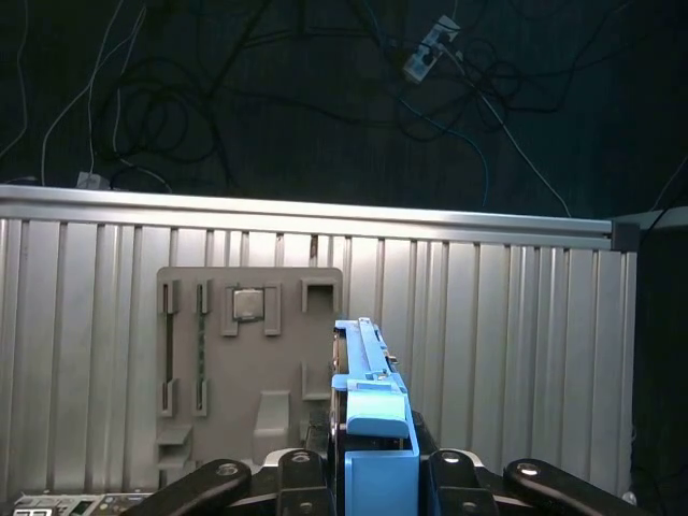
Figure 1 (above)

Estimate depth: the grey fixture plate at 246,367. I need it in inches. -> The camera is 18.8 inches from the grey fixture plate at 246,367.
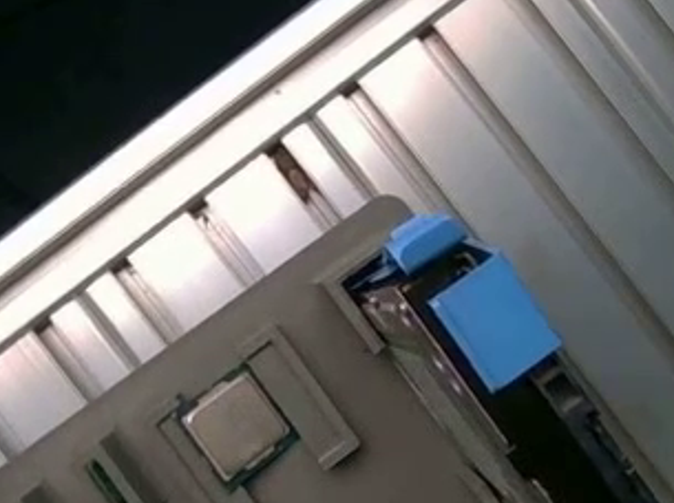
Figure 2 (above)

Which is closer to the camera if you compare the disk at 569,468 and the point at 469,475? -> Closer: the disk at 569,468
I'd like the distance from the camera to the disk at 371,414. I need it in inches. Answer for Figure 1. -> It's 4.4 inches away.
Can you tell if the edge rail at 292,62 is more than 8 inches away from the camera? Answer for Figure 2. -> Yep.
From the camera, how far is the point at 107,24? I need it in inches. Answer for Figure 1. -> 50.2 inches.
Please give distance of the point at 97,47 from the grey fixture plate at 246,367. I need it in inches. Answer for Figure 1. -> I'd say 50.3 inches.
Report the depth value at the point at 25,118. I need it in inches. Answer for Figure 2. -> The point at 25,118 sits about 46.0 inches away.
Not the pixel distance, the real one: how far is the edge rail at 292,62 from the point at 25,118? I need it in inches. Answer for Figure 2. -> approx 35.5 inches
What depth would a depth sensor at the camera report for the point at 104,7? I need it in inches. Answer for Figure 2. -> It's about 46.4 inches away.
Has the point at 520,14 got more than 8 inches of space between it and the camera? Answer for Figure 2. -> Yep.
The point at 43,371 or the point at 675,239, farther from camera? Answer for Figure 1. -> The point at 675,239, it's more distant.
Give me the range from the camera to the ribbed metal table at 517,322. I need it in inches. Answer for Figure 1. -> About 20.8 inches from the camera.
